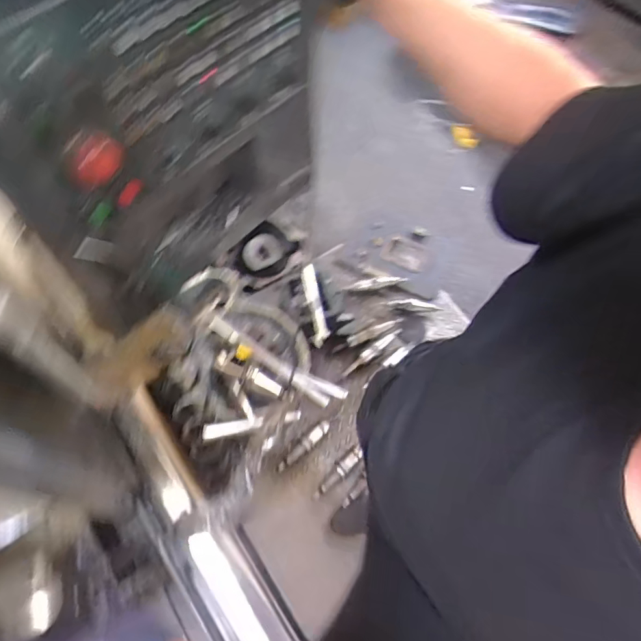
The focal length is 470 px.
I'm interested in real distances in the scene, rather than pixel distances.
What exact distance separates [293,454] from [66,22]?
116.3cm

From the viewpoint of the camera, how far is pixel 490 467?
438 millimetres

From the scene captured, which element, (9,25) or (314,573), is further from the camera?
(314,573)

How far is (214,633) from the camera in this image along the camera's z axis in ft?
2.653

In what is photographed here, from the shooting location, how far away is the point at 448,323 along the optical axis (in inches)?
59.98

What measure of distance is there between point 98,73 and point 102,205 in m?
0.135

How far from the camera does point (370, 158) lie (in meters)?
1.975

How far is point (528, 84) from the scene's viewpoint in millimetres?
451

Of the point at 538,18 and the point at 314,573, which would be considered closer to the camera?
the point at 314,573

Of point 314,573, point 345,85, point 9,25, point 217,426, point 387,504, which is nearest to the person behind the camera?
point 9,25

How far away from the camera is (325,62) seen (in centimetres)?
158.8

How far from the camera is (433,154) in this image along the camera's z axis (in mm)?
2024

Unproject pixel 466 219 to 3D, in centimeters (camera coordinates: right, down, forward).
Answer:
(64.1, -44.4, 207.1)

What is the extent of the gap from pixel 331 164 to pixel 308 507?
132.6 centimetres

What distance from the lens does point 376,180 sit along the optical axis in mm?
2035

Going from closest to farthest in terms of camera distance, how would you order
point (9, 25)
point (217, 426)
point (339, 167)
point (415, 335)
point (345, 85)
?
point (9, 25) < point (217, 426) < point (415, 335) < point (345, 85) < point (339, 167)

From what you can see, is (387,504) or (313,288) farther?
(313,288)

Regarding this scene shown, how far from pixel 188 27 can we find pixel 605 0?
2499 millimetres

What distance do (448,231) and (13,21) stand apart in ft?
6.296

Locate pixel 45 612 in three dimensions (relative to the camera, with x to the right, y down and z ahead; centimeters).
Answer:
(-20.8, 22.0, 35.6)

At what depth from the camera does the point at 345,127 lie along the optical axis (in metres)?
1.859

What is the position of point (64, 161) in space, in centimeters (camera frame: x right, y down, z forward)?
(-25.0, -15.5, 46.0)

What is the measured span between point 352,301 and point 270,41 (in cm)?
104.3
